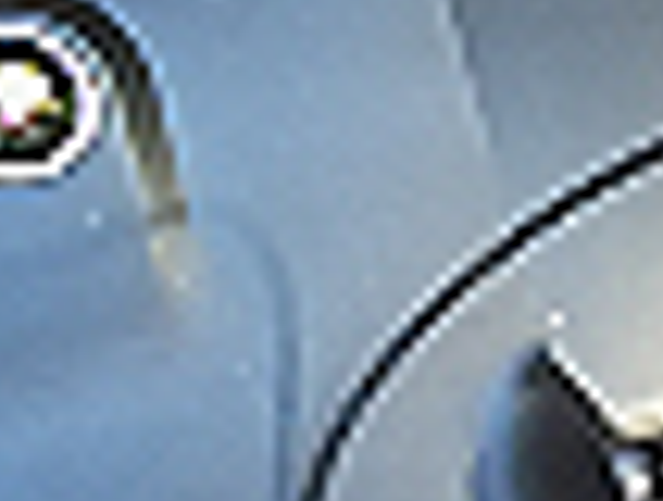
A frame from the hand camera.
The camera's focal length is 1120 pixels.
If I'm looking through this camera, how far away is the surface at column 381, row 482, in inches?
16.4 inches
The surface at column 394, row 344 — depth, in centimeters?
41.8 centimeters
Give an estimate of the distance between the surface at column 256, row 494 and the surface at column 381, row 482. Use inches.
1.8 inches
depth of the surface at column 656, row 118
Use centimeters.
52.0 centimeters
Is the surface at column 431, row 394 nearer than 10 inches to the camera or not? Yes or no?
No
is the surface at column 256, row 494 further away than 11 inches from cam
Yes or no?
Yes
